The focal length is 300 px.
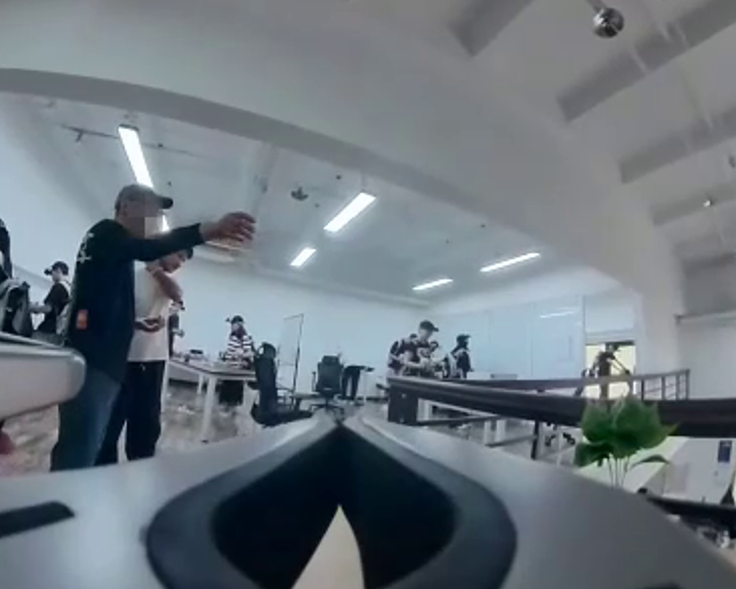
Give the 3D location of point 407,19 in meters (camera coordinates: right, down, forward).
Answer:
(0.365, -2.195, 1.888)

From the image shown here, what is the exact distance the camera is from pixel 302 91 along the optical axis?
55.14 inches

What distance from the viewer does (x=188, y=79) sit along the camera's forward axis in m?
1.124

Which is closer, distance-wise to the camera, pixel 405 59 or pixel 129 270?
pixel 129 270

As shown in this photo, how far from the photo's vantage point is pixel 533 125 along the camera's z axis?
8.147 ft

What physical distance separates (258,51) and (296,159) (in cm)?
252.9

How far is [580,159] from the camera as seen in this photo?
9.527ft

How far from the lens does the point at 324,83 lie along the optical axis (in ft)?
4.825

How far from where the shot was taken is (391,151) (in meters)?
1.609

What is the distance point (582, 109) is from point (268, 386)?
14.193 feet

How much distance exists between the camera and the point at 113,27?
0.934 metres

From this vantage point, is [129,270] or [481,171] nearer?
[129,270]

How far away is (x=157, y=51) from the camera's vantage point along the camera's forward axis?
1.054 m

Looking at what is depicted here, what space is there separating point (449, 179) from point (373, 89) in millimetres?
736

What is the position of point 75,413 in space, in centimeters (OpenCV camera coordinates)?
(-108.6, 47.6, 81.3)

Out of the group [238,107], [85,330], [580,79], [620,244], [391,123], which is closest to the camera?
[85,330]

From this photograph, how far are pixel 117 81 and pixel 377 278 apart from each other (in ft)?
16.746

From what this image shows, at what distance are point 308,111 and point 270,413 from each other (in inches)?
104.05

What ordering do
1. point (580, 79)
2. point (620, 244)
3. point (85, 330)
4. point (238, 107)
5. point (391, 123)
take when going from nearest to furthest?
point (85, 330)
point (238, 107)
point (391, 123)
point (580, 79)
point (620, 244)

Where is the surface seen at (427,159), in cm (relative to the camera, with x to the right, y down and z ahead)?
(37.1, -81.3, 173.0)

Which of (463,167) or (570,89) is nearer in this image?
(463,167)

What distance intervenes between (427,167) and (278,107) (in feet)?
3.017

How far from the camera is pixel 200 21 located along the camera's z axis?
1162 mm
